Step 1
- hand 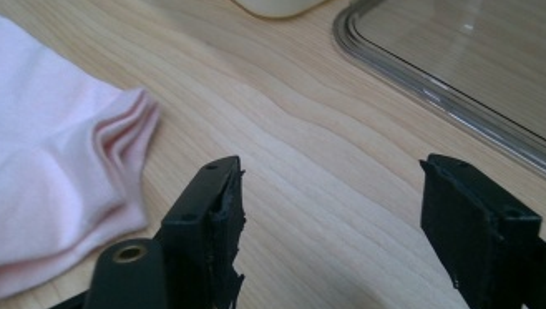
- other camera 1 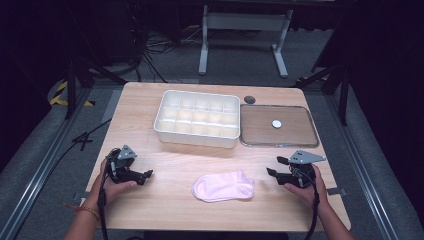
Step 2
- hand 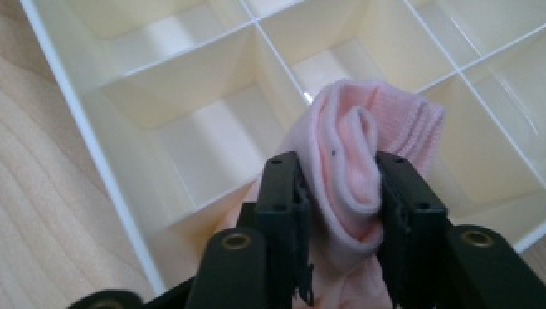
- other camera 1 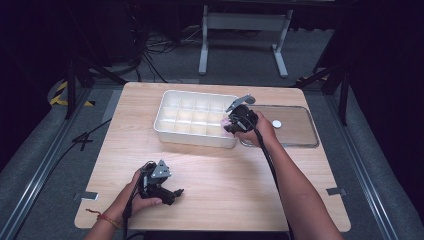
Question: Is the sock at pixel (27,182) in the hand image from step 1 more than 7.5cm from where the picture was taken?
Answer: Yes.

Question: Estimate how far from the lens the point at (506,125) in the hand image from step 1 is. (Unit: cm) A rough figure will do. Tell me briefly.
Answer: Looks like 17cm.

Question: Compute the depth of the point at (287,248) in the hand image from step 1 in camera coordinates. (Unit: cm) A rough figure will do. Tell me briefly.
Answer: It's roughly 14cm from the lens.

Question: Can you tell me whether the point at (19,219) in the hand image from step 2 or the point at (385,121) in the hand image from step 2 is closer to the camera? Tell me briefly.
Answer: Going with the point at (385,121) in the hand image from step 2.

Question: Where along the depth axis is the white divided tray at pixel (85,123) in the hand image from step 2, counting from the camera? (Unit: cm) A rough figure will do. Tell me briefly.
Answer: 10cm.

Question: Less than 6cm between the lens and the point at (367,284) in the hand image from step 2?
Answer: No.

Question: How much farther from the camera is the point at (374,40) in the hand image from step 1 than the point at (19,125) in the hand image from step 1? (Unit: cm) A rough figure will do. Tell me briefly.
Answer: By about 4cm.

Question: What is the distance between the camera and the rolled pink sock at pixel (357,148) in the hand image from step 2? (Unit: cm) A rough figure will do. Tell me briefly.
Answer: Roughly 9cm from the viewpoint.

